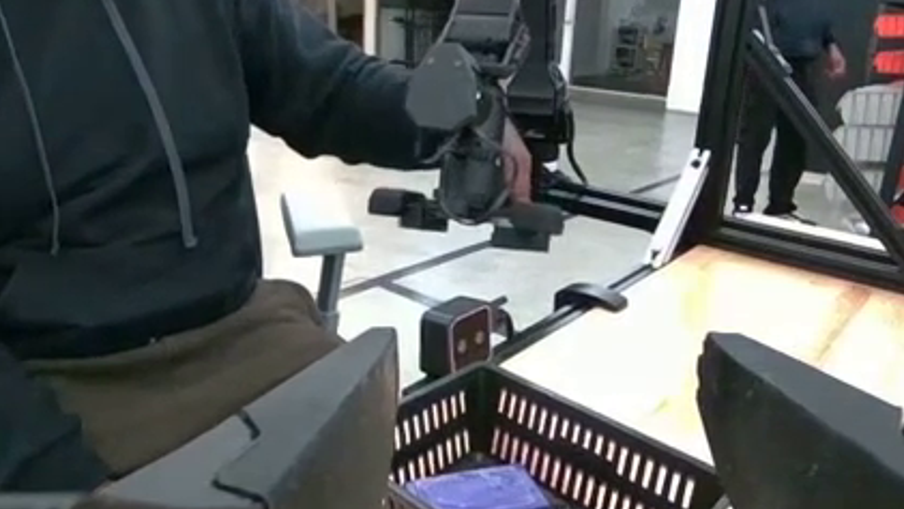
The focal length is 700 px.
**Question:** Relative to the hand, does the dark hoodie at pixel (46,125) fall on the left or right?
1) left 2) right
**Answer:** 1)

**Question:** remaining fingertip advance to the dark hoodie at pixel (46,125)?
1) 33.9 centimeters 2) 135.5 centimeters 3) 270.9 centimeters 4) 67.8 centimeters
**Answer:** 1)

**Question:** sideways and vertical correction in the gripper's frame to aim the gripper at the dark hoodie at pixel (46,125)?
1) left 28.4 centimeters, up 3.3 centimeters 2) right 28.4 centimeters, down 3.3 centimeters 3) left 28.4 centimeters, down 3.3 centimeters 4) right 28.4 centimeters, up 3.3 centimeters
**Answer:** 3)

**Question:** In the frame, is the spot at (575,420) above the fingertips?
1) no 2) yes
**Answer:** 1)

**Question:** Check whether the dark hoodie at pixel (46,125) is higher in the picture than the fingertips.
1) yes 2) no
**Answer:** 1)

